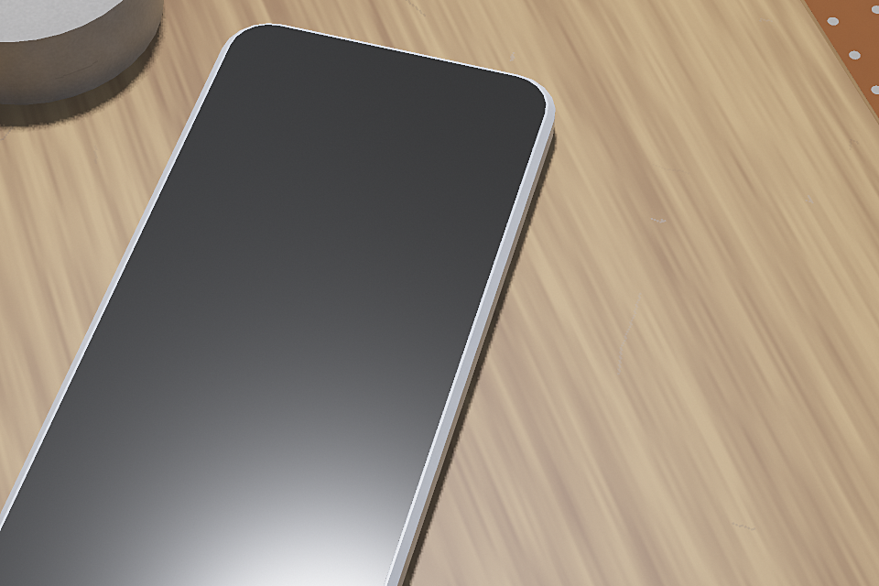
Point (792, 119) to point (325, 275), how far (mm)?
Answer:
roughly 108 mm
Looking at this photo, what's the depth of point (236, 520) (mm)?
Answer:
roughly 371 mm
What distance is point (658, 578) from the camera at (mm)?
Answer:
roughly 374 mm
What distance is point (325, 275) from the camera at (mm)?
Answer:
roughly 404 mm
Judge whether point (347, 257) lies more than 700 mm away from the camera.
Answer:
no
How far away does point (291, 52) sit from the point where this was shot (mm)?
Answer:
roughly 439 mm
